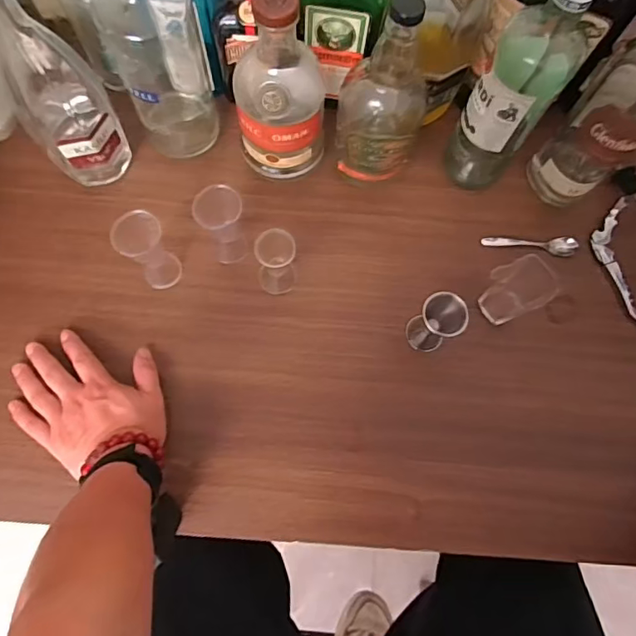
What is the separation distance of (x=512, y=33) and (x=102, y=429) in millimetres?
509

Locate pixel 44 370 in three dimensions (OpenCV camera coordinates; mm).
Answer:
(-273, 50, 511)

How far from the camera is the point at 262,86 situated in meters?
0.477

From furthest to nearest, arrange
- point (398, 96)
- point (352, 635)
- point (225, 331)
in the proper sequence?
point (352, 635)
point (225, 331)
point (398, 96)

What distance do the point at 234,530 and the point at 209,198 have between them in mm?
320

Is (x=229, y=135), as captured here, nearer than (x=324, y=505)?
No

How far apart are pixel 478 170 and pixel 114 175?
437 mm

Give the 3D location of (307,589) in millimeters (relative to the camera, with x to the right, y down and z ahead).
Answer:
(-25, 602, 1193)

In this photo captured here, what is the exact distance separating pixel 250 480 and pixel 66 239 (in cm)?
34.1

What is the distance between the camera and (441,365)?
1.838ft

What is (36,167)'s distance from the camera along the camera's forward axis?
0.589 metres

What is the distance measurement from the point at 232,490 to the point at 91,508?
18.7cm

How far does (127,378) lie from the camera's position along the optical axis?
0.526 m

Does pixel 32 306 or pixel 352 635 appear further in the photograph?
pixel 352 635

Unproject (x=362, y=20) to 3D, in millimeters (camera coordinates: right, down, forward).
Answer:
(45, -303, 493)

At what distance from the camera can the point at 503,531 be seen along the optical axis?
1.680 feet

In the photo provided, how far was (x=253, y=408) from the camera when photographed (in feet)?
1.766

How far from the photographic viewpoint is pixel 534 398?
55.2 cm

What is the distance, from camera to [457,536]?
1.682 feet

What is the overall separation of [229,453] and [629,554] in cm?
39.5

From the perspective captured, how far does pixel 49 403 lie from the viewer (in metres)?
0.501

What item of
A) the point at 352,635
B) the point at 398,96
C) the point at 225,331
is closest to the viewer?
the point at 398,96

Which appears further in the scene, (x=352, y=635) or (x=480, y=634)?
(x=352, y=635)
